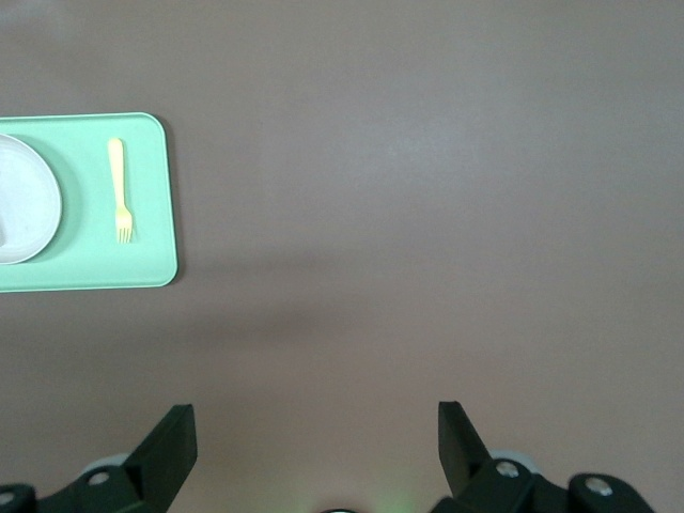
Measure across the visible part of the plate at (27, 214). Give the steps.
Physical size ≈ 17.0 cm
Opposite edges: (30, 148), (30, 258)
Size in the image = 258 - 148 = 110 px
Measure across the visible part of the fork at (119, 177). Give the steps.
Physical size ≈ 15.9 cm
Opposite edges: (115, 137), (126, 242)
Size in the image = sqrt((126 - 115)^2 + (242 - 137)^2) = 106 px
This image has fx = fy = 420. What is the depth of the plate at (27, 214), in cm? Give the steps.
Depth = focal length * physical size / size in the image = 420 * 17.0 / 110 = 64.9 cm
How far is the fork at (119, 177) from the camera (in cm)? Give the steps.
Depth = focal length * physical size / size in the image = 420 * 15.9 / 106 = 63.0 cm
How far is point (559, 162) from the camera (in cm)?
62.5
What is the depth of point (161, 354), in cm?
68.0
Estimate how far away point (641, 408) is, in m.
0.688
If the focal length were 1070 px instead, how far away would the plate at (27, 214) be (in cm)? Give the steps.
Depth = focal length * physical size / size in the image = 1070 * 17.0 / 110 = 165.4 cm
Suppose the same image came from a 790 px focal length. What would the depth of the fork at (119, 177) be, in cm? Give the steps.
Depth = focal length * physical size / size in the image = 790 * 15.9 / 106 = 118.5 cm
